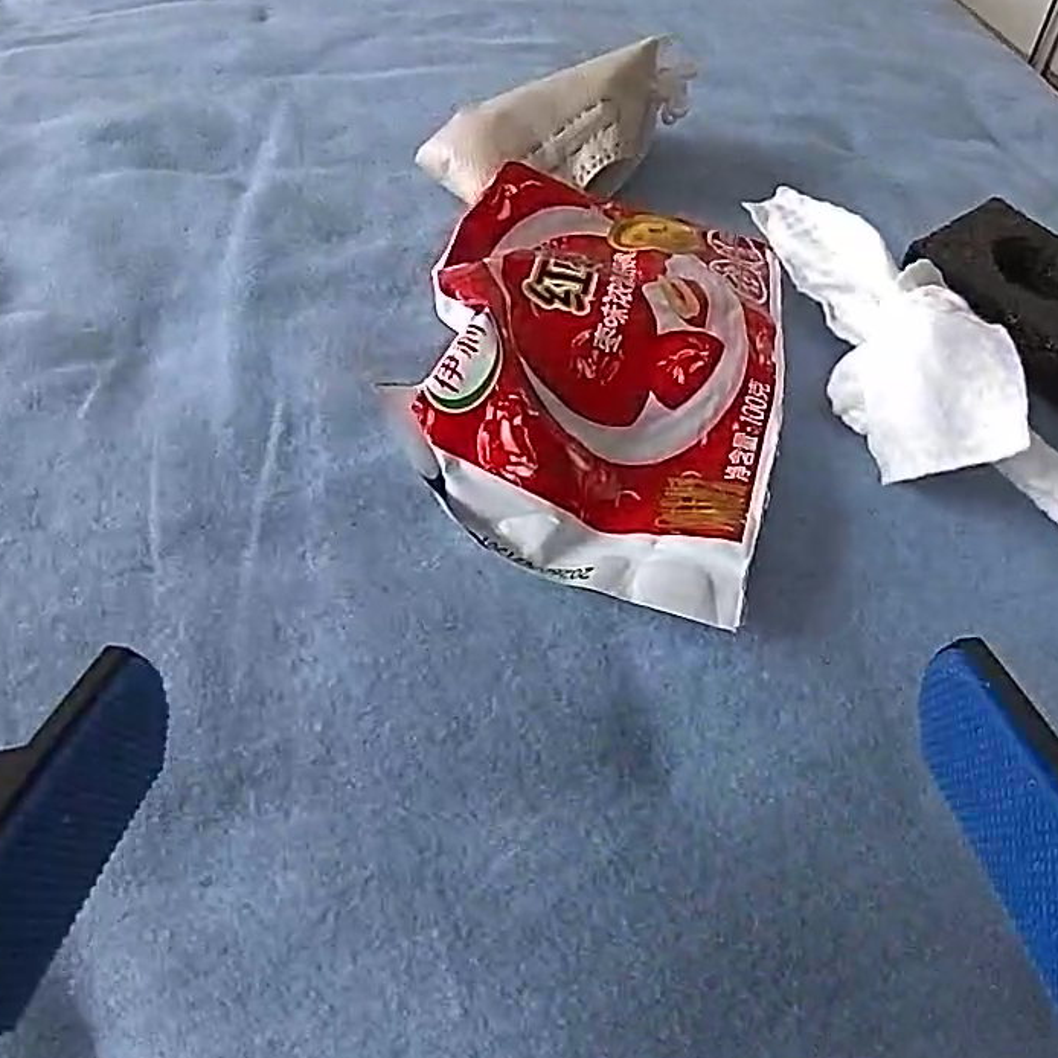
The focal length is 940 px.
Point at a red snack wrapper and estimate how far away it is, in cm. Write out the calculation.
Location: (601, 409)
Edge pixels: (450, 346), (777, 441)
Apparent size = √((777 − 450)² + (441 − 346)²) = 341 px
True size ≈ 7.2 cm
Depth = focal length × true size ÷ apparent size = 940 × 7.2 ÷ 341 = 19.8 cm
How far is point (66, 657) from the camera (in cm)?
14.6
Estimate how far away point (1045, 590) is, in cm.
18.6
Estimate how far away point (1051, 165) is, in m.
0.384
